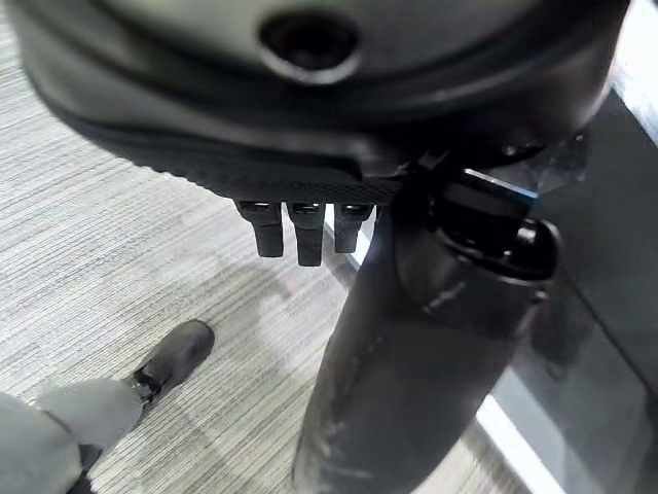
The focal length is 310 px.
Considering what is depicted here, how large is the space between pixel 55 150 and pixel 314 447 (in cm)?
76.1

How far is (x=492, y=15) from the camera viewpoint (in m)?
0.037

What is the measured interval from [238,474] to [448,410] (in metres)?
0.589

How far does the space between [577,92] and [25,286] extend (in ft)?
2.395

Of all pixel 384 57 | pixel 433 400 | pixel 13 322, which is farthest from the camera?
pixel 13 322

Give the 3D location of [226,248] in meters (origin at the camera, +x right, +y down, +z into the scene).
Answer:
(-0.224, -0.023, 0.604)

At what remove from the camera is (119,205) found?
57.7 centimetres

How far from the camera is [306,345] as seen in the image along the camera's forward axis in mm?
597

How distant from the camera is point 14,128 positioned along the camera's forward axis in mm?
565

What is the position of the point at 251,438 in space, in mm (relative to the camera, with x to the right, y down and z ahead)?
(-156, 308, 536)

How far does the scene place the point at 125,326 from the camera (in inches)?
20.86

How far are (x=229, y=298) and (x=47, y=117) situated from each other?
496 millimetres

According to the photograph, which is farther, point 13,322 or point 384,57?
point 13,322

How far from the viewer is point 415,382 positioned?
6.7cm

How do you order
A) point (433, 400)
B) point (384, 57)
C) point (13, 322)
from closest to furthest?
point (384, 57) < point (433, 400) < point (13, 322)

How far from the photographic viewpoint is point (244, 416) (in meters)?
0.541

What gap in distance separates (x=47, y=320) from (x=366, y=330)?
659 mm

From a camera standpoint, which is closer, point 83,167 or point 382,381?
point 382,381

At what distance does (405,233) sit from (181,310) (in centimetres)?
58.6

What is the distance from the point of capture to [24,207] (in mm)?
537

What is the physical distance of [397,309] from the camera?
0.064m

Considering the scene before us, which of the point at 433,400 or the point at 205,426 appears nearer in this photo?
the point at 433,400

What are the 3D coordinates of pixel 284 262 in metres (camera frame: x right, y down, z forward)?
(-0.117, 0.005, 0.626)
